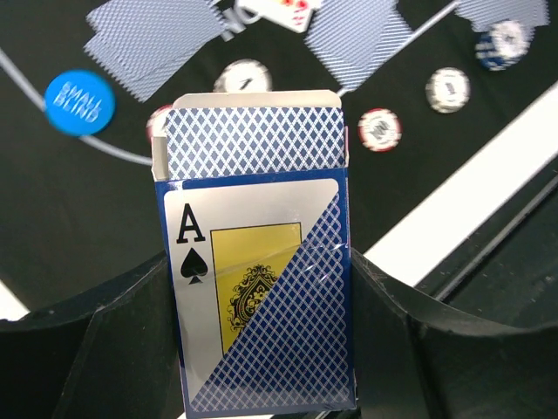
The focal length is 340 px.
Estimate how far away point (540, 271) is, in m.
0.358
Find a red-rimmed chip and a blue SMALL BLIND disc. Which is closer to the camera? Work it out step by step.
Red-rimmed chip: at (379, 130), depth ≈ 31.6 cm
Blue SMALL BLIND disc: at (79, 102), depth ≈ 26.6 cm
Depths: 26.6 < 31.6
Closer to the camera: blue SMALL BLIND disc
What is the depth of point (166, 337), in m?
0.112
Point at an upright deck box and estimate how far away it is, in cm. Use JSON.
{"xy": [254, 148], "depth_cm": 11.7}
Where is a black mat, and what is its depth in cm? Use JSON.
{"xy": [52, 201], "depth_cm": 26.8}
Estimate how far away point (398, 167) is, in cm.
32.4
